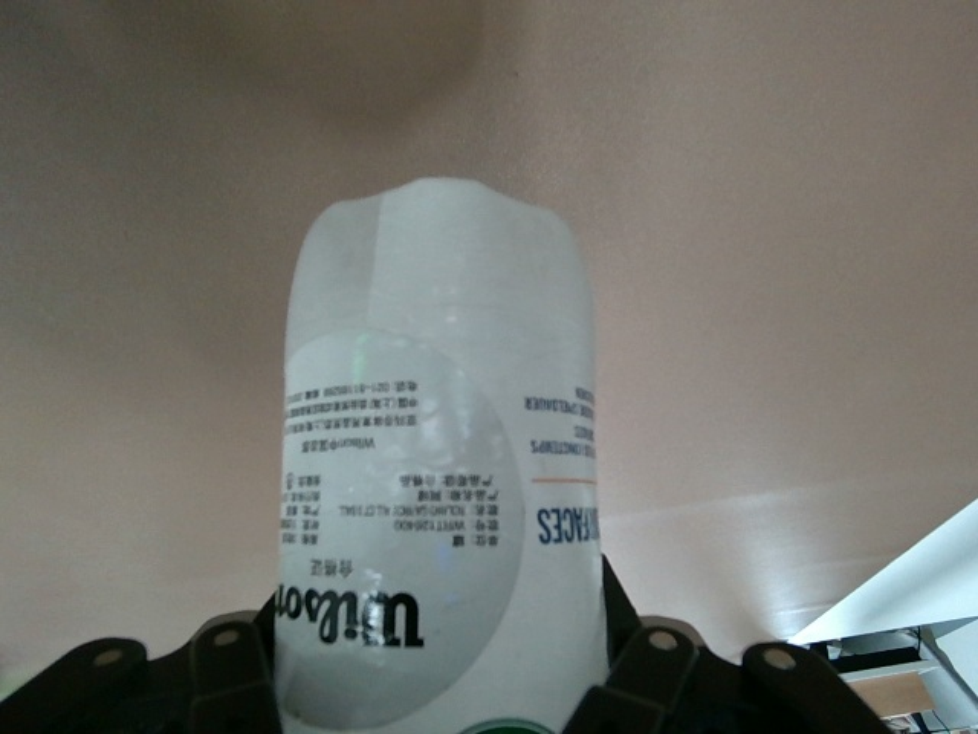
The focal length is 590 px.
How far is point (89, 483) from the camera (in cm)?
33.0
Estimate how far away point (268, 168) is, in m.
0.194
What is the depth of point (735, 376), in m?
0.328
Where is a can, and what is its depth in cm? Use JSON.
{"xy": [436, 459], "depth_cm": 10.3}
